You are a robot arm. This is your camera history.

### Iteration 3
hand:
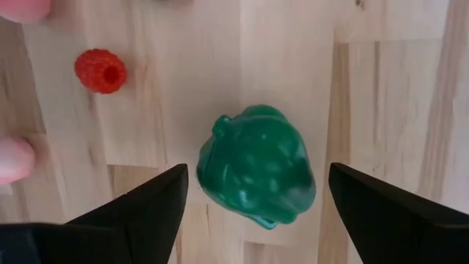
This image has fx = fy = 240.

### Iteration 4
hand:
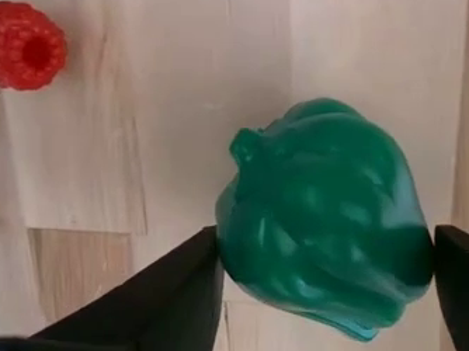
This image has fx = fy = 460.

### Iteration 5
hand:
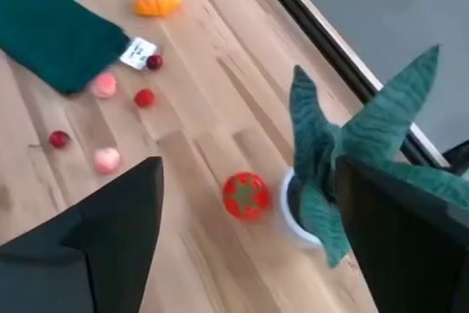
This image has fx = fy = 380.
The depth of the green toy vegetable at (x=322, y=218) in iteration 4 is 0.09 metres.
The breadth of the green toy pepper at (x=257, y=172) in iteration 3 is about 0.04 metres.
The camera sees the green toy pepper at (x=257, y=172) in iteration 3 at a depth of 0.09 metres.
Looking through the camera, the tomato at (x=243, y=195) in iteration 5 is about 0.43 metres away.
